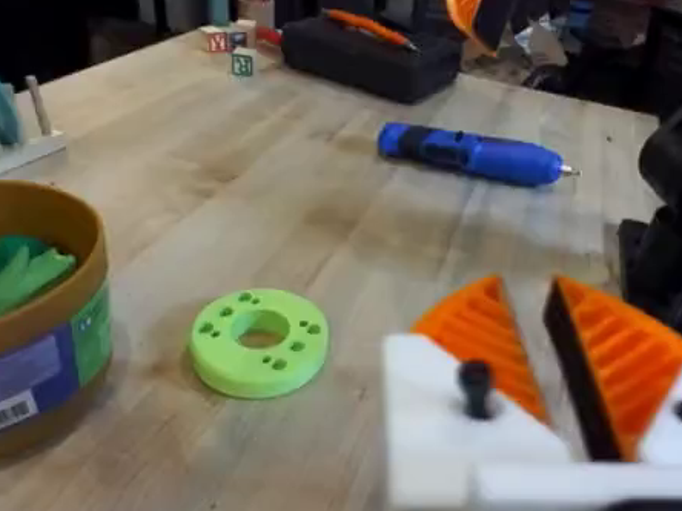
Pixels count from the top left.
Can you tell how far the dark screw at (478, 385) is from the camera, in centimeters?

10.5 cm

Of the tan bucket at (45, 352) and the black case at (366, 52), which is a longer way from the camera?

the black case

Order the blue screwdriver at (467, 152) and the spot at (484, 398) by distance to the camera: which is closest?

the spot at (484, 398)

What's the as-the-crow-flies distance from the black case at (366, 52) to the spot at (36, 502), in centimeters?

65.8 cm

